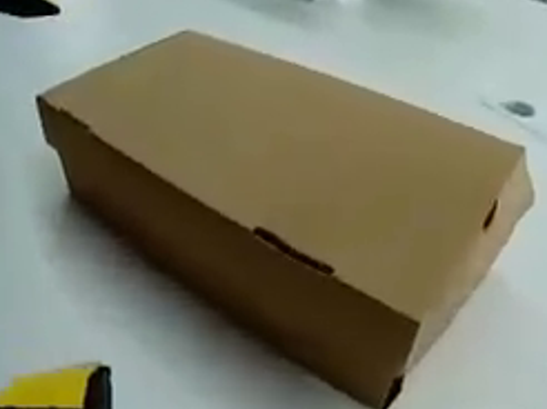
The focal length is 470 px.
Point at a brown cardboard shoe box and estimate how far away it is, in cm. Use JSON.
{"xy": [332, 212], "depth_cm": 21.0}
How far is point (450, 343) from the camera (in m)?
0.260
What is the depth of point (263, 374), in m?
0.237
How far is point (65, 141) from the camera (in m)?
0.289
